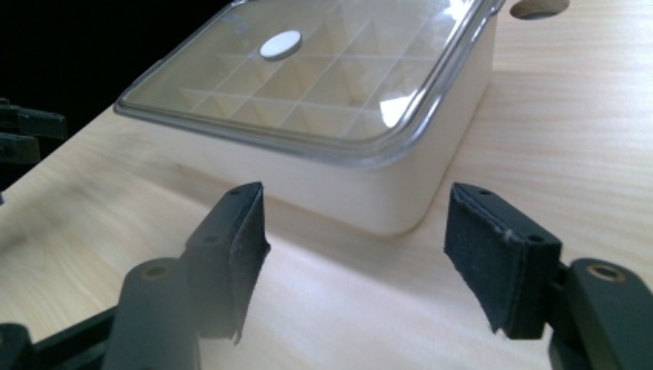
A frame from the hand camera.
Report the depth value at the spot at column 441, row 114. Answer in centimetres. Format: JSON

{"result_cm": 18.8}

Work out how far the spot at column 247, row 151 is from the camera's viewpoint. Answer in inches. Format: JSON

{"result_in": 8.5}

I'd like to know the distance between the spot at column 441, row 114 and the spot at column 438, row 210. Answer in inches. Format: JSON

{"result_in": 2.5}

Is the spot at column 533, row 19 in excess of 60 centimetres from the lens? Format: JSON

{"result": false}

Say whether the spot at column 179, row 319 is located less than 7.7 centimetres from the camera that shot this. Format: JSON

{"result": true}

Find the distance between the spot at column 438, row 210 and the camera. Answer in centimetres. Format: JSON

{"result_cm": 21.6}

